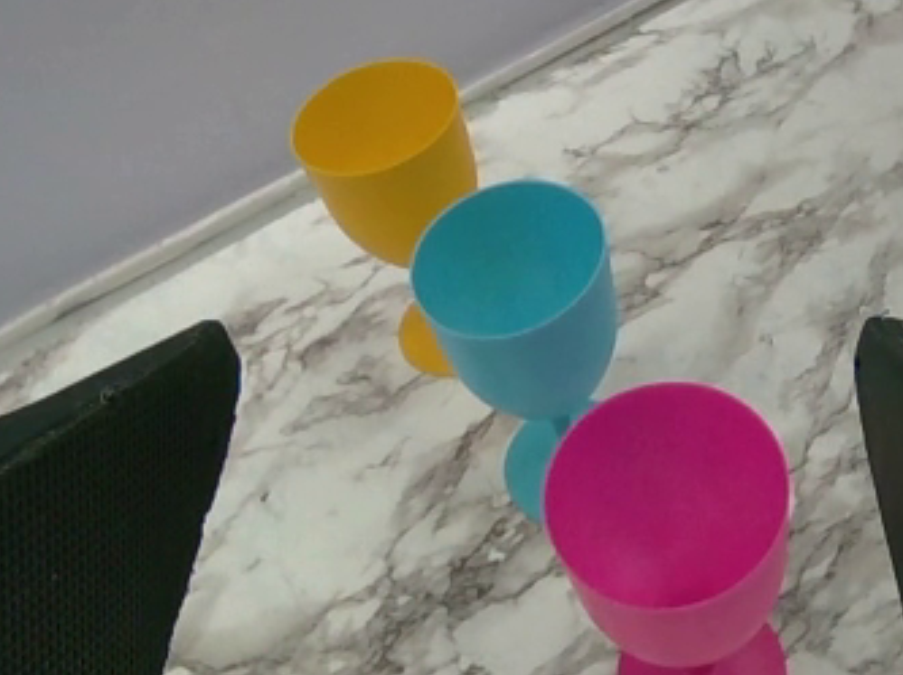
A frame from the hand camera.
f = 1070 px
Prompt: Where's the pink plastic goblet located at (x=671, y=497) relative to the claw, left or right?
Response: right

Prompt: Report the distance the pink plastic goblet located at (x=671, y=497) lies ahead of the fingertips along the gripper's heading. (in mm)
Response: approximately 95 millimetres

